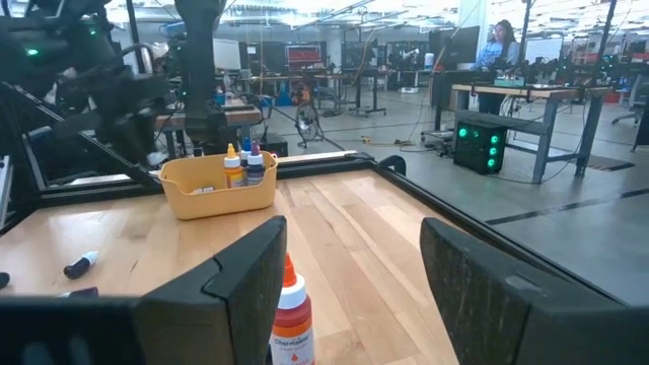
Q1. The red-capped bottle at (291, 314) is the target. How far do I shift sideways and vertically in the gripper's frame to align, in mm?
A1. Left: 35 mm, down: 121 mm.

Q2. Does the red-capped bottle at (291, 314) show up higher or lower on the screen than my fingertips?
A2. Lower.

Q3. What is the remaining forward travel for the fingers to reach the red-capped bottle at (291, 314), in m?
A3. ~0.094 m.

